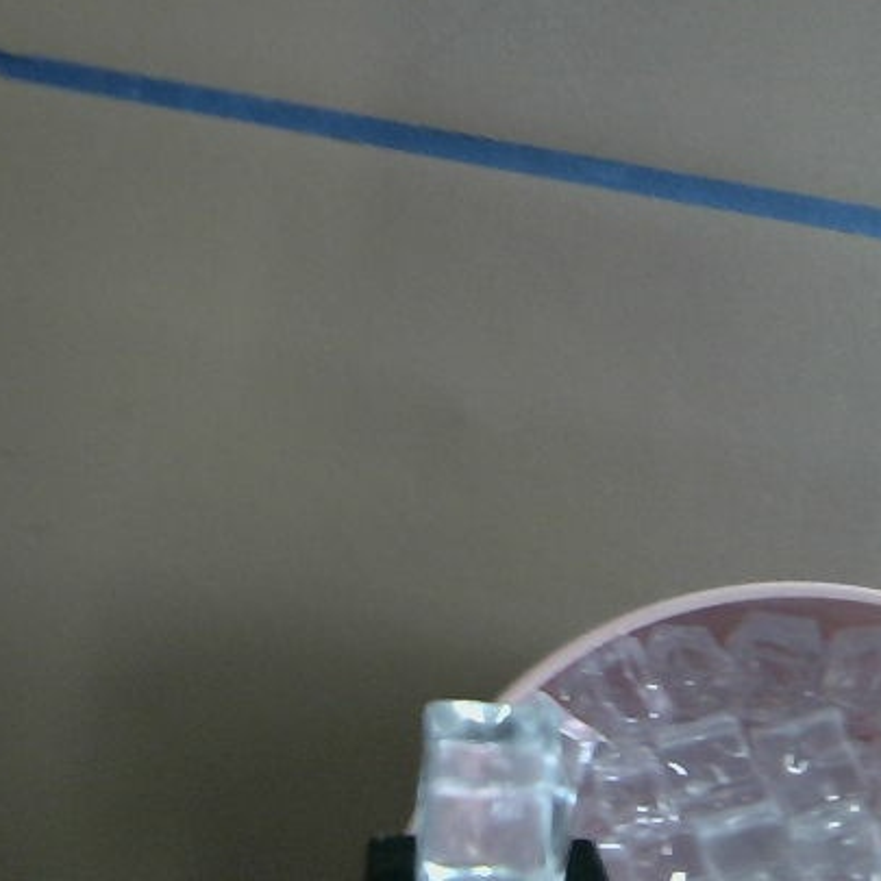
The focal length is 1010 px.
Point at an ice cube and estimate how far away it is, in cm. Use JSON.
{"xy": [492, 808], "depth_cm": 15.9}
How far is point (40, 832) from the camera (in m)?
0.332
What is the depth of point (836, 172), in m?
0.341
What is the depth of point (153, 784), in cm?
33.2
